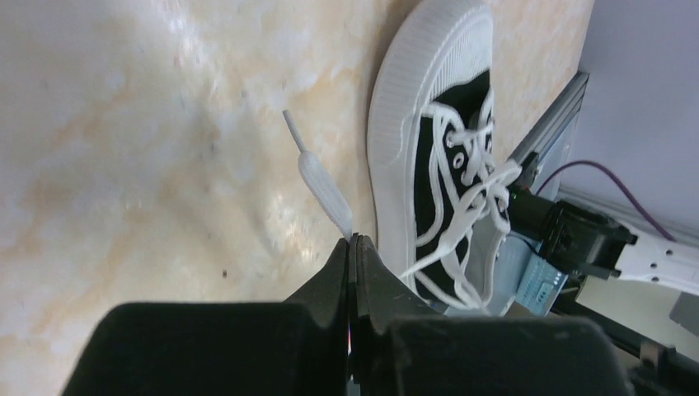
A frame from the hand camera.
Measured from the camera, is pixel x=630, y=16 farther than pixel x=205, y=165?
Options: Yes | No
Yes
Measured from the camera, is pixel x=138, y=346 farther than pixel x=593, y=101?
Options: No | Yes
No
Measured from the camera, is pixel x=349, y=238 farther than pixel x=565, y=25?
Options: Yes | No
No
